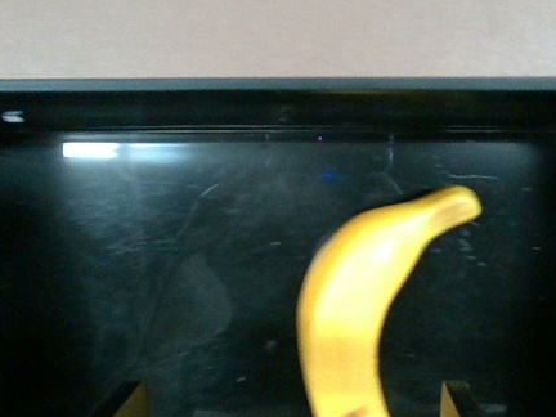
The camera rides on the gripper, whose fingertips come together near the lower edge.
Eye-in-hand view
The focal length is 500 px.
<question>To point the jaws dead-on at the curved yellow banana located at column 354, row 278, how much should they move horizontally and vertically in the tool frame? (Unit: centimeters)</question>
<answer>Right by 2.2 cm, then up by 3.3 cm</answer>
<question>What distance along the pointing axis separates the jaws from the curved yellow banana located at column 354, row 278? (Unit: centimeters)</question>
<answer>~5.0 cm</answer>
